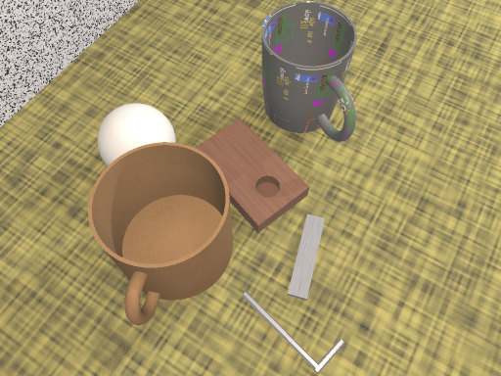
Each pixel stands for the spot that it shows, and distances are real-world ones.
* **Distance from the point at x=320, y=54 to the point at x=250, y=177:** 14.5 centimetres
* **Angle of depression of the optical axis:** 61 degrees
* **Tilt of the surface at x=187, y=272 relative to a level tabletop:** 90 degrees
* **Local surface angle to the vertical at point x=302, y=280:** 90 degrees
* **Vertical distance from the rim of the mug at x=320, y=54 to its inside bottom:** 9.1 centimetres
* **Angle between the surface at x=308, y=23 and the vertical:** 1 degree
